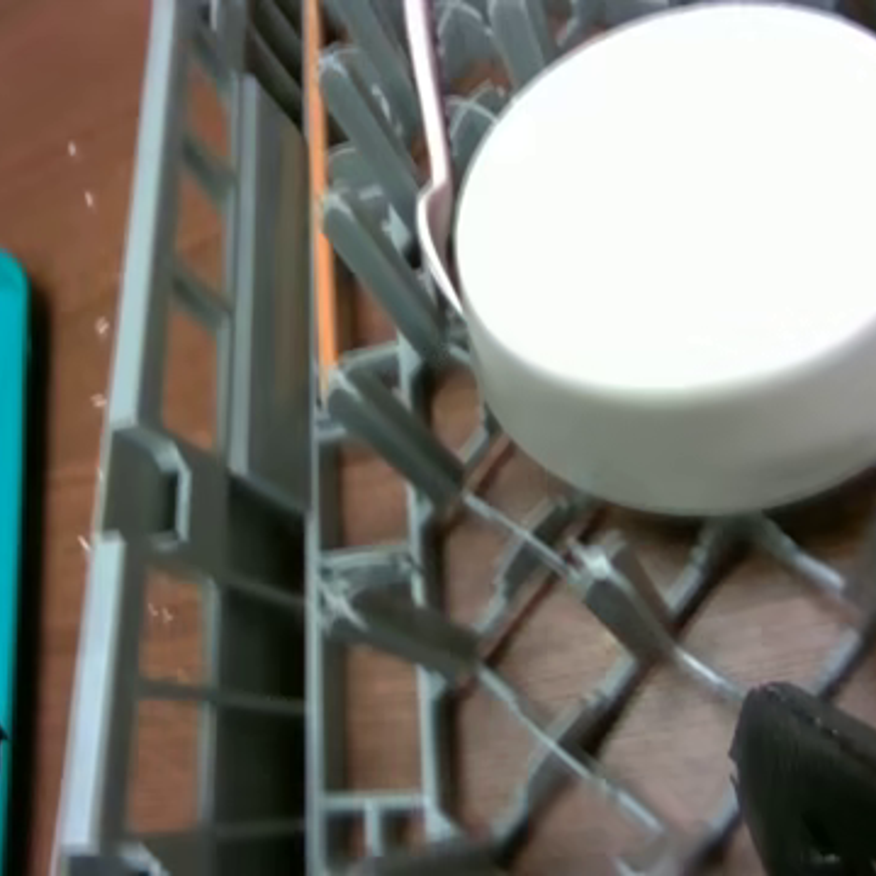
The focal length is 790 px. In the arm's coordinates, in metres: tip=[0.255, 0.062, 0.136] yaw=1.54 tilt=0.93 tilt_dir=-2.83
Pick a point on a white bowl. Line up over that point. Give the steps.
White bowl: pixel (714, 244)
Going straight down, the gripper lands at: (571, 764)
Error right in the image ≈ 0.052 m
Error up in the image ≈ 0.091 m
Image right, in the arm's axes = (cos(yaw), sin(yaw)) = (cos(1.54), sin(1.54)) = (0.031, 1.000)
Image up, in the arm's axes = (-sin(yaw), cos(yaw)) = (-1.000, 0.031)
Move = error right * image right + error up * image up = 0.052 * (0.031, 1.000) + 0.091 * (-1.000, 0.031) = (-0.089, 0.055) m
Target = tip + move = (0.255, 0.062) + (-0.089, 0.055) = (0.166, 0.117) m
Distance to move = sqrt((-0.089)^2 + 0.055^2) = 0.105 m
Lined up already (within 0.02 m)? 0.105 >= 0.02, so no
